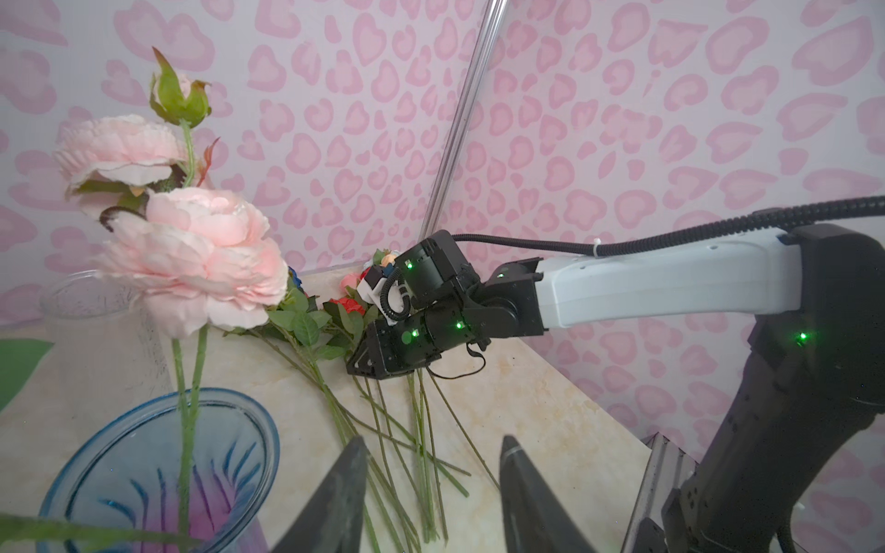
Printing this photo line by line beginning at the top, would the vase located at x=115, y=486 start printing earlier than the pale pink flower located at x=201, y=261? no
Which side edge, right or left, could the pale pink flower located at x=201, y=261 reach only after the longer sideways trip? right
Which direction of camera yaw, right or left, would take the vase farther from the middle of the image? right
